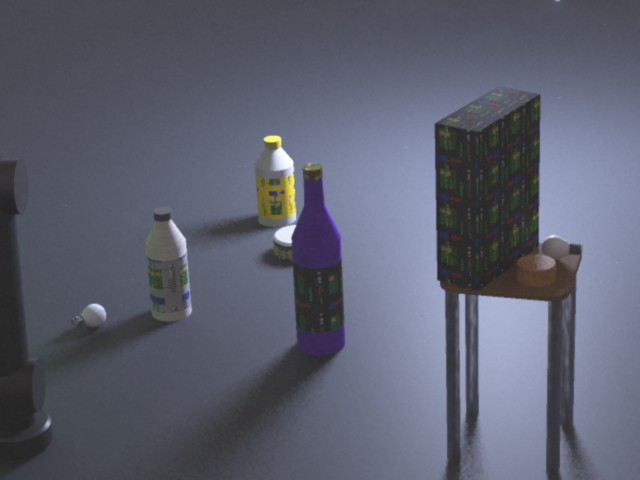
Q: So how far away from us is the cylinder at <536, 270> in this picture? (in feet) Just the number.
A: 7.1
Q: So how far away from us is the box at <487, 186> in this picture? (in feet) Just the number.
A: 7.0
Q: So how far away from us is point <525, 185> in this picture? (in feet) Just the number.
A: 7.3
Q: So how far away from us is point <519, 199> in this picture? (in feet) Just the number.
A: 7.3
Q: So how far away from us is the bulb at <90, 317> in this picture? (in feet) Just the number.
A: 8.9
